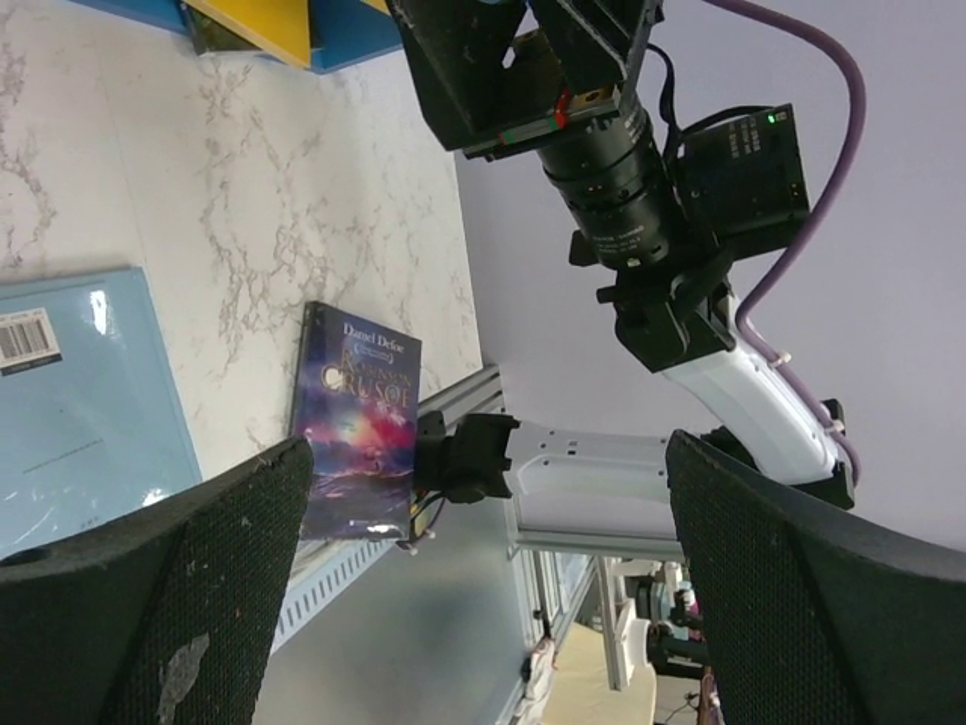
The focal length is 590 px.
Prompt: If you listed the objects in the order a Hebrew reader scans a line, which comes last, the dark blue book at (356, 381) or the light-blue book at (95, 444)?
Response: the light-blue book

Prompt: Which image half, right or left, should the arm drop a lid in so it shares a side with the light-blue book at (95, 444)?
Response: left

